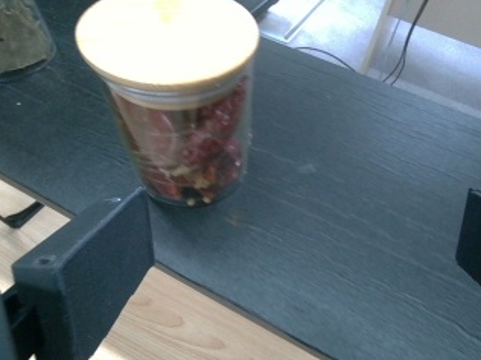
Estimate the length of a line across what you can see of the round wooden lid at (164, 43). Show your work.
Actual span ~ 6.1 cm
Edges: (76, 43), (258, 43)
Span in pixels = 258 - 76 = 182 px
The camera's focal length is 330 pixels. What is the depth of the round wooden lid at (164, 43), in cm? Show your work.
Distance = focal length * actual span / span in pixels = 330 * 6.1 / 182 = 11.1 cm
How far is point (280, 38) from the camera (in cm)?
177.7
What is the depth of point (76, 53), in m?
0.225
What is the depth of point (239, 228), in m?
0.167
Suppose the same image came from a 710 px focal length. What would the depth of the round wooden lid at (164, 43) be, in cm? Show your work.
Distance = focal length * actual span / span in pixels = 710 * 6.1 / 182 = 23.8 cm
